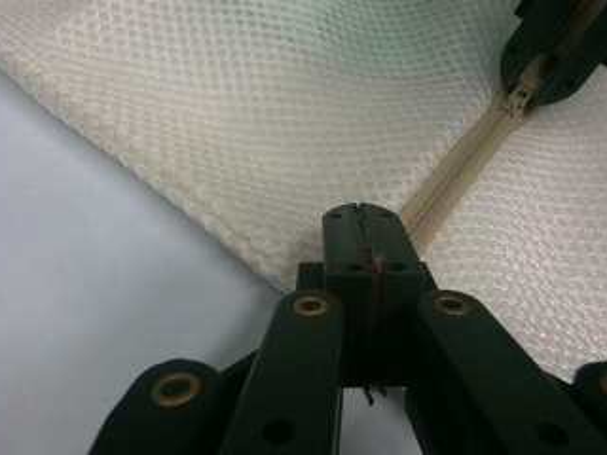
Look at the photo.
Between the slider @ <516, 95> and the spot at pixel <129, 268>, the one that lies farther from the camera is the slider @ <516, 95>.
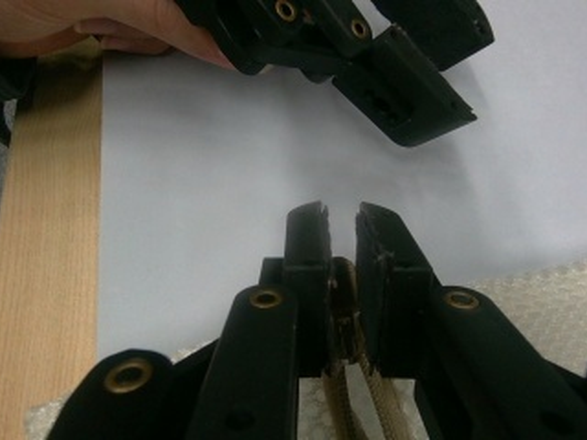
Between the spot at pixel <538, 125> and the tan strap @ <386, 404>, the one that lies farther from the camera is the spot at pixel <538, 125>.
